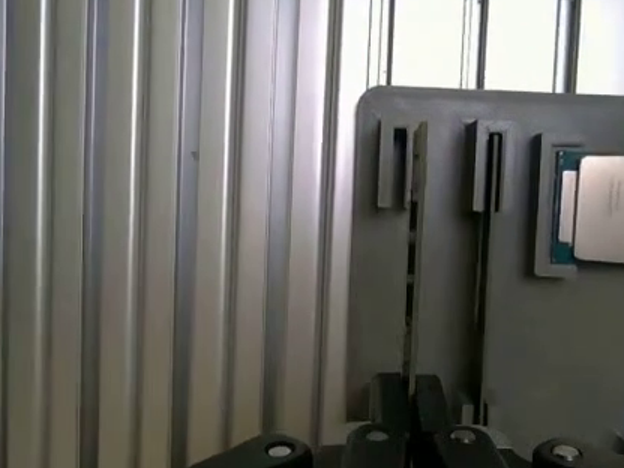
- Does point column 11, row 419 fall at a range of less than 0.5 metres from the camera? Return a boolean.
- True
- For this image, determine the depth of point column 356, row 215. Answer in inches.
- Approximately 9.8 inches.
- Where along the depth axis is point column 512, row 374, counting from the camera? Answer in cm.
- Approximately 24.3 centimetres.
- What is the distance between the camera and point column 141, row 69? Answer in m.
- Approximately 0.256 metres.
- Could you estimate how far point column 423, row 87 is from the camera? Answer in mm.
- Approximately 239 millimetres.
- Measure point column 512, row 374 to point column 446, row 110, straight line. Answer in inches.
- Approximately 4.5 inches.
